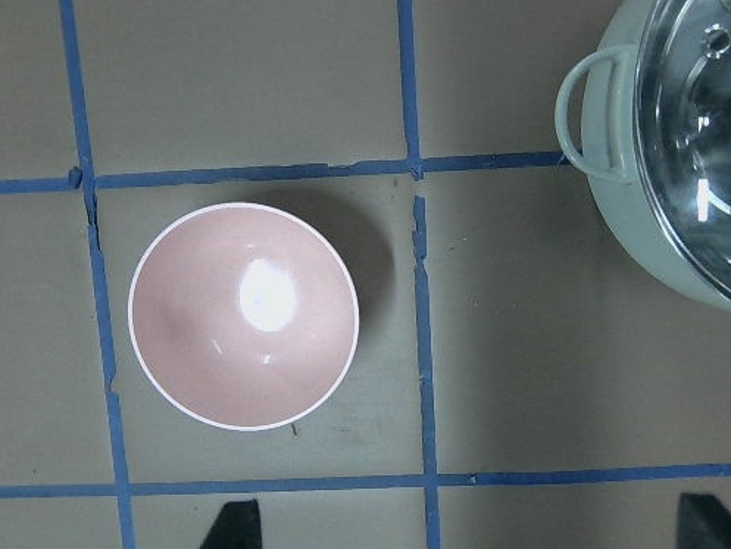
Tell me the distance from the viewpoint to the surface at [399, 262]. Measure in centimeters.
50cm
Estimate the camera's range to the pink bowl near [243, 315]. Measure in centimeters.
51cm
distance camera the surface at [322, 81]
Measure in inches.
19in
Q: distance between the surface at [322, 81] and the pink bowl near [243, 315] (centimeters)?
18cm
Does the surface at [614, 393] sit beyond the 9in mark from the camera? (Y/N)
Y
